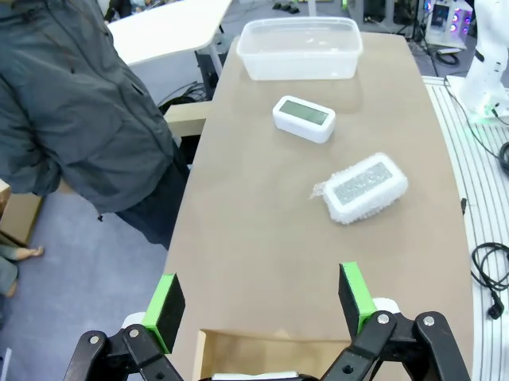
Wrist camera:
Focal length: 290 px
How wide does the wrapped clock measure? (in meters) Approx. 0.038m
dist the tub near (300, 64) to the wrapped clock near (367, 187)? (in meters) Approx. 0.389m
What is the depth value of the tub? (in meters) Approx. 0.689m
